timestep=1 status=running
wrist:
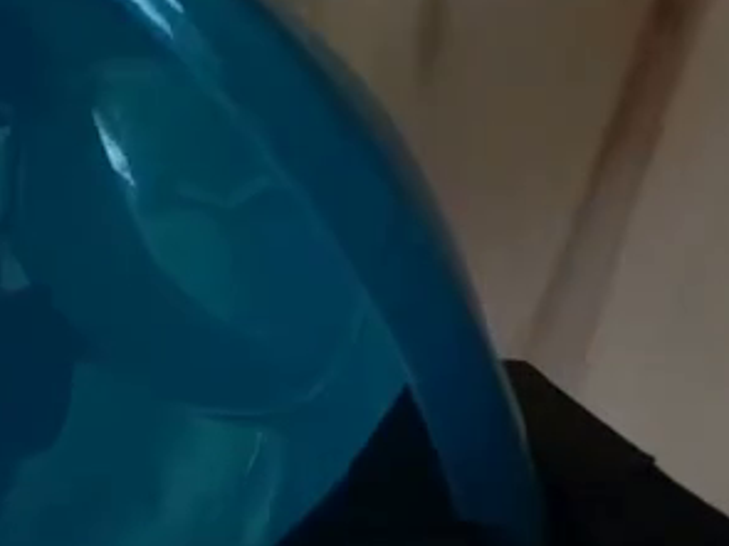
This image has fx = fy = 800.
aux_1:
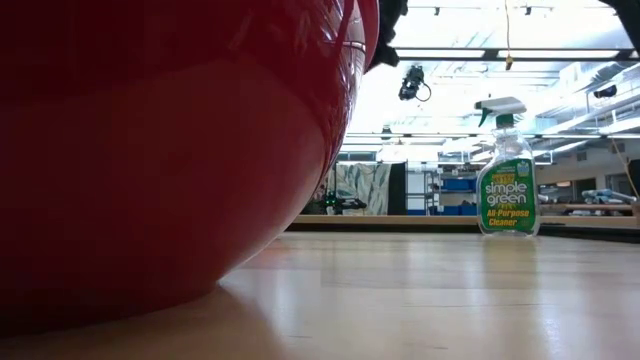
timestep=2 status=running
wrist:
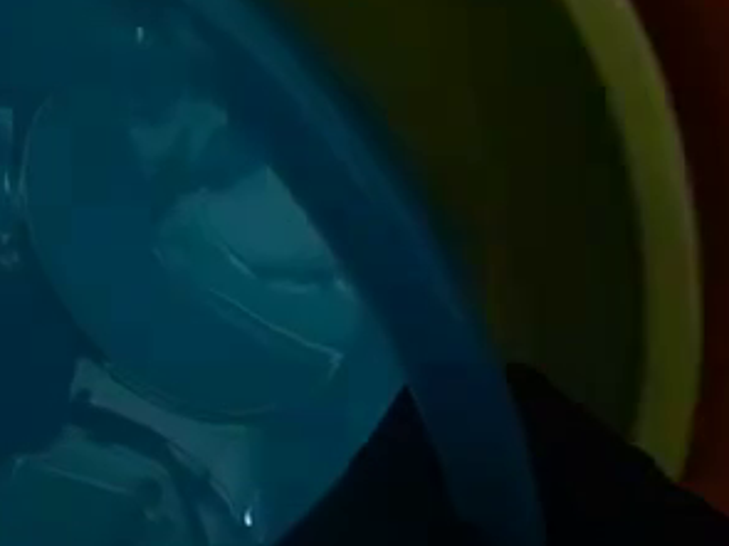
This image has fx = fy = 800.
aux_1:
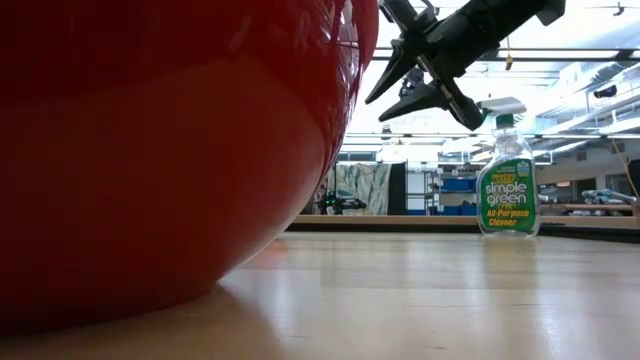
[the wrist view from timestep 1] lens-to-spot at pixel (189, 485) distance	0.15 m
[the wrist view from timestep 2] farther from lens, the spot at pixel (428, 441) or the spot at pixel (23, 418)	the spot at pixel (23, 418)
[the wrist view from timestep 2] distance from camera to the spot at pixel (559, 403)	0.09 m
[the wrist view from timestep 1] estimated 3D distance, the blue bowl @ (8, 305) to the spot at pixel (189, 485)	0.05 m
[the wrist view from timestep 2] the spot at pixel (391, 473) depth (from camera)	0.07 m
